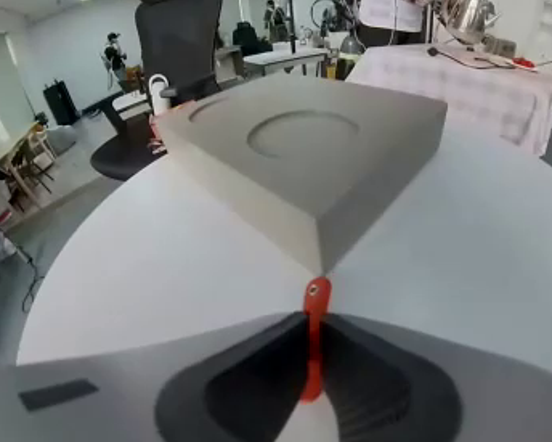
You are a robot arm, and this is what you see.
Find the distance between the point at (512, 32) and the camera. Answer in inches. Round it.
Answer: 59 inches
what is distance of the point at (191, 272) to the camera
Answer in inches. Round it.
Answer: 6 inches
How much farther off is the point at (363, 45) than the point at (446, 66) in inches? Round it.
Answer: 18 inches
